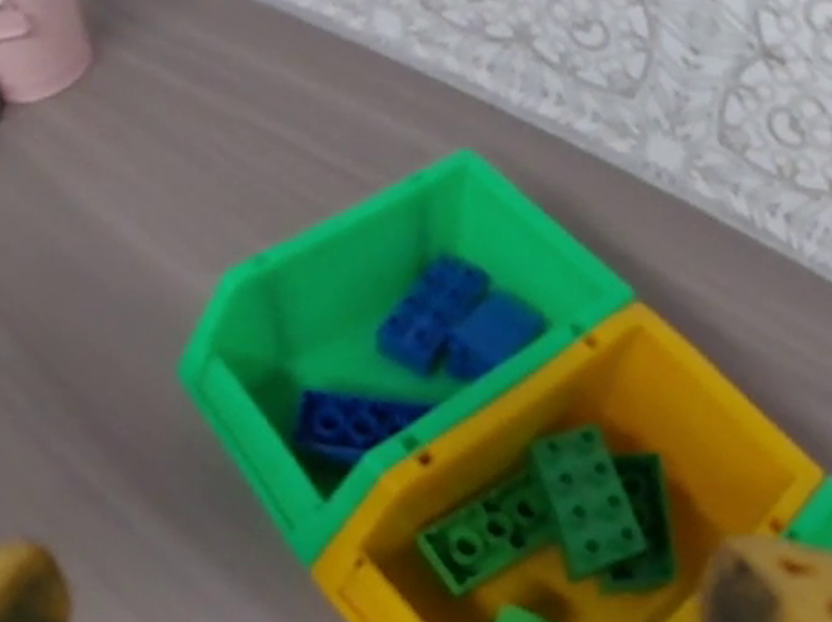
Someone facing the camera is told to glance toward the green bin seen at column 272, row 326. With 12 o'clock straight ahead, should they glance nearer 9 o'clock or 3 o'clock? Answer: 3 o'clock
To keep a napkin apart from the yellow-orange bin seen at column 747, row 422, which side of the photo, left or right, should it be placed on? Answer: Left
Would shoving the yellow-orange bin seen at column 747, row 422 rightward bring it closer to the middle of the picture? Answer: No
